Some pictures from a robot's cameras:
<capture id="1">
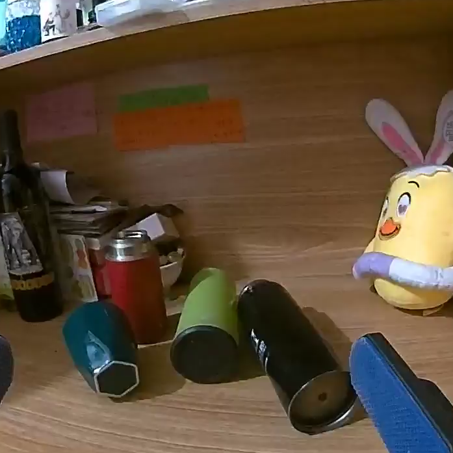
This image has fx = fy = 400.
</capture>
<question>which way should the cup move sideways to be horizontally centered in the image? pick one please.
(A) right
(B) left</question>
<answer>A</answer>
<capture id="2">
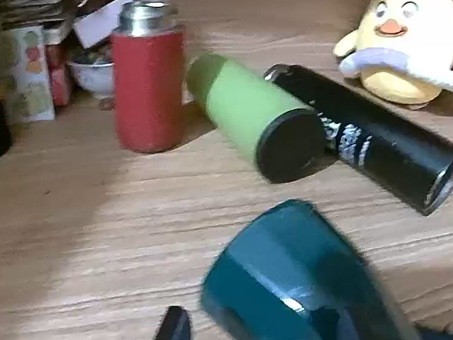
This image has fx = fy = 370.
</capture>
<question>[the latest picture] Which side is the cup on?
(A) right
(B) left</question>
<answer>A</answer>
